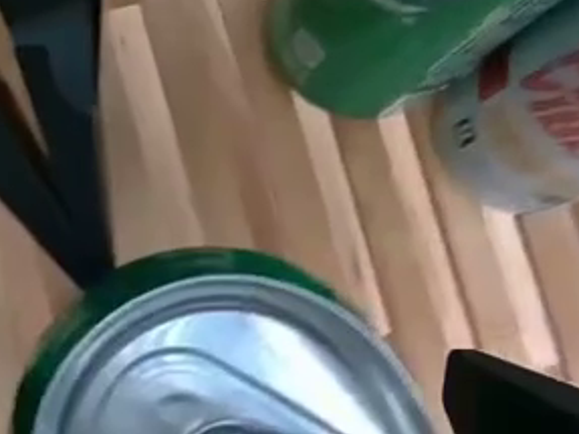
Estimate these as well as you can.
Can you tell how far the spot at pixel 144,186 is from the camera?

21.2 cm

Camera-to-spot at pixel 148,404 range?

9.2 cm

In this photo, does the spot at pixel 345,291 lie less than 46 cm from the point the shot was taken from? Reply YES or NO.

YES

